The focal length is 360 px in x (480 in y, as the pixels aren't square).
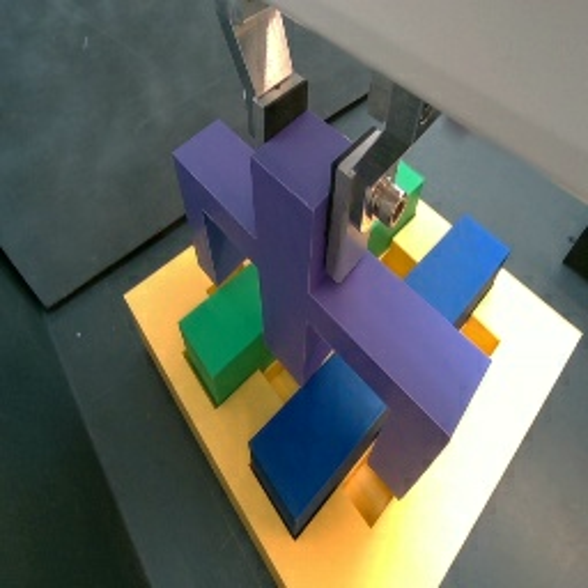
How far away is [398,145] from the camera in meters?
0.102

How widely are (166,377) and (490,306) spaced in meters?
0.232

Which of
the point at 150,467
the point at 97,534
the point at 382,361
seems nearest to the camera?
the point at 382,361

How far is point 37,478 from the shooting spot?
0.192m

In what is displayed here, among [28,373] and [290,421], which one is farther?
[28,373]

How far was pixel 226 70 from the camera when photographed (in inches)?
14.94

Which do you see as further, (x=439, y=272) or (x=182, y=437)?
(x=182, y=437)

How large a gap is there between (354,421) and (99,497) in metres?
0.171

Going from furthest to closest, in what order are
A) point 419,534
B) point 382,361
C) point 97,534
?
point 97,534 → point 419,534 → point 382,361

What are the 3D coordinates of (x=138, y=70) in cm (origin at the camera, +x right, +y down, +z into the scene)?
(-14.0, -16.1, 33.8)

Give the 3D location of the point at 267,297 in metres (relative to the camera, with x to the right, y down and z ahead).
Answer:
(-0.009, 0.000, 0.173)

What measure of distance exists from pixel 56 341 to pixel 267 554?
23.1 centimetres

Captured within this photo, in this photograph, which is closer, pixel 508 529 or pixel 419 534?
pixel 419 534

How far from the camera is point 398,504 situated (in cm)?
19.5

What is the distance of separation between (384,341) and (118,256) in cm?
28.4

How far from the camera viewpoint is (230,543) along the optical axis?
0.233m

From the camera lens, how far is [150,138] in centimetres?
34.5

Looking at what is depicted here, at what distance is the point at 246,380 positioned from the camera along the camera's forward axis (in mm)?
229

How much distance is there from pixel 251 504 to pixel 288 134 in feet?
0.478

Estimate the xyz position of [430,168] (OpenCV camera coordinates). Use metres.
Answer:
(0.167, -0.112, 0.418)

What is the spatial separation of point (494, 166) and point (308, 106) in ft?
0.743

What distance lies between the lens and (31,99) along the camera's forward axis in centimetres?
29.9

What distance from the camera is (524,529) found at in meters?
0.238
